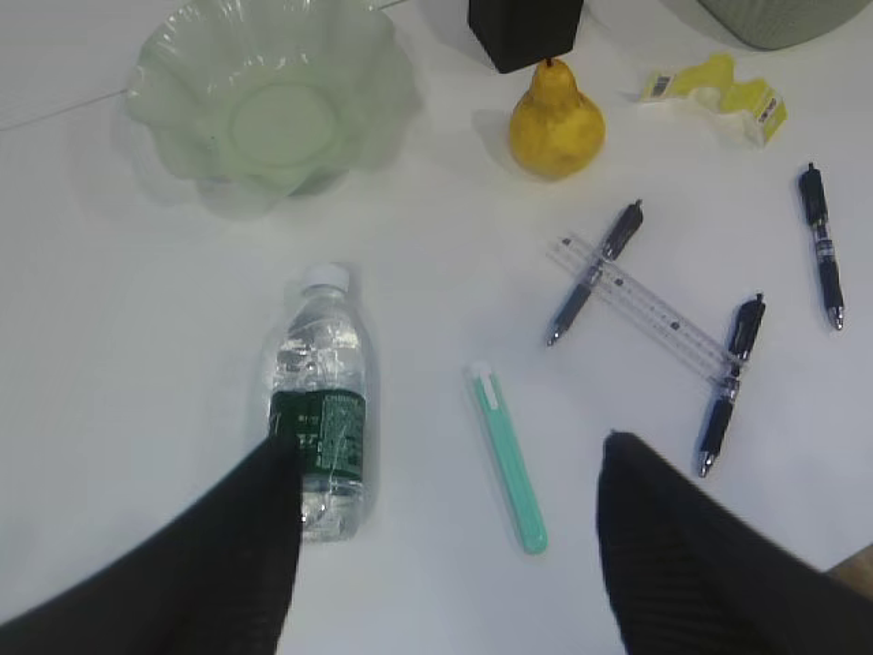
Q1. Placing cropped thumbnails of the bottle at pixel (x=319, y=378) and the pear side by side in their original left-to-right order, which would be at the left end, the pear or the bottle at pixel (x=319, y=378)?
A1. The bottle.

Q2. Would a left-to-right scan of this photo reach the pear before the bottle at pixel (x=319, y=378)?
A2. No.

